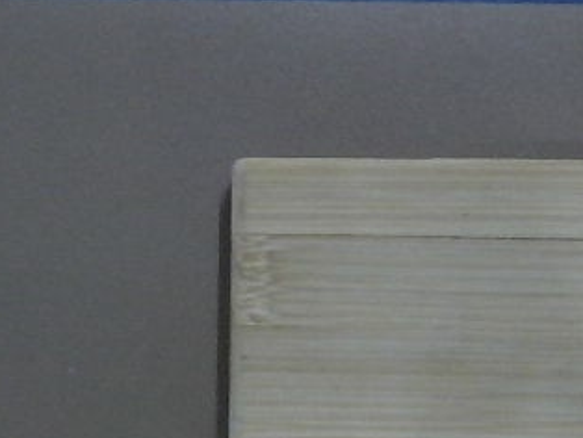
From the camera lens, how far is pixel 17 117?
229 millimetres

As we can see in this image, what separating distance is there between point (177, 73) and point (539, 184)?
99 mm

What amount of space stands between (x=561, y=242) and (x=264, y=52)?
9.2cm

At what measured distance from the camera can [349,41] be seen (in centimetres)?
23.4

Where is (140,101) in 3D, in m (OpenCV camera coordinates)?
(-0.041, -0.032, 0.231)

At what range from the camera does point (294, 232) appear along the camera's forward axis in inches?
8.56

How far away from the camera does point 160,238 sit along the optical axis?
230 mm

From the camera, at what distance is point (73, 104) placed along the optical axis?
0.230 meters

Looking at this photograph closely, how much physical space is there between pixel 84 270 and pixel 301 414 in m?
0.069

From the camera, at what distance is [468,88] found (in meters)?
0.235

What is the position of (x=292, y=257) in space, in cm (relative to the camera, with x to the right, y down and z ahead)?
(0.0, 1.0, 21.7)

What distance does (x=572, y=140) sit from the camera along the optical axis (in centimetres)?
23.6

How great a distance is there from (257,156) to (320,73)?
0.029 m

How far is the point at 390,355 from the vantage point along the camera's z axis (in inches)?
8.56

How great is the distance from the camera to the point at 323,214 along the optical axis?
0.218 metres

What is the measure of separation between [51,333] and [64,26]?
8.3 cm

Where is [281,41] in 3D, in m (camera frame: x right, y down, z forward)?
(-0.003, -0.048, 0.233)

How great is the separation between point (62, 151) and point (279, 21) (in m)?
0.069
